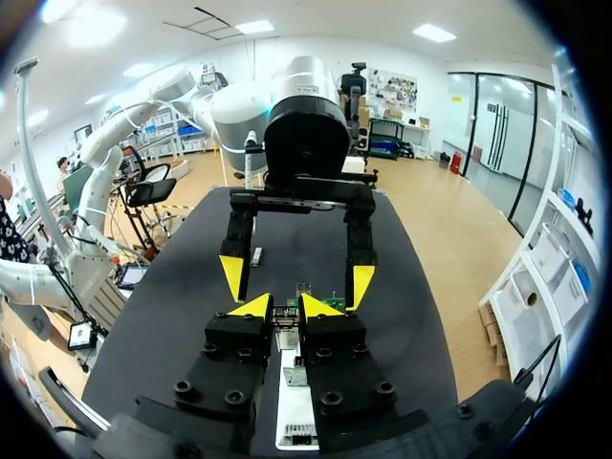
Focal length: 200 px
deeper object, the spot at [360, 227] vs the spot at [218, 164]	the spot at [218, 164]
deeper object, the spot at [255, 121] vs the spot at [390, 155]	the spot at [390, 155]
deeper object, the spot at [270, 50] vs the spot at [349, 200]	the spot at [270, 50]
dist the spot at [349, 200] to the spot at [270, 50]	394cm
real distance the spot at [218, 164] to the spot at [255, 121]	333cm
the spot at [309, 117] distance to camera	12cm
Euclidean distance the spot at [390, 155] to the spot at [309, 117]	378cm
